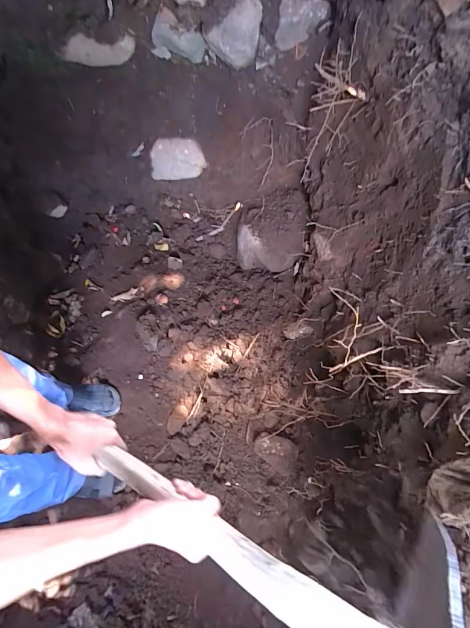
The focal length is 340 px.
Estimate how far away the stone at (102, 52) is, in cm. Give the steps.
Opposite edges: (62, 49), (134, 51)
Physical size ≈ 19.2 cm
Size in pixels = √((134 − 62)² + (51 − 49)²) = 72 px
Distance from the camera = focal length × physical size ÷ size in pixels = 340 × 19.2 ÷ 72 = 90.7 cm
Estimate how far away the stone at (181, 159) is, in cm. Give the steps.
Opposite edges: (150, 159), (205, 159)
Physical size ≈ 20.7 cm
Size in pixels = 205 − 150 = 55 px
Distance from the camera = focal length × physical size ÷ size in pixels = 340 × 20.7 ÷ 55 = 128.0 cm
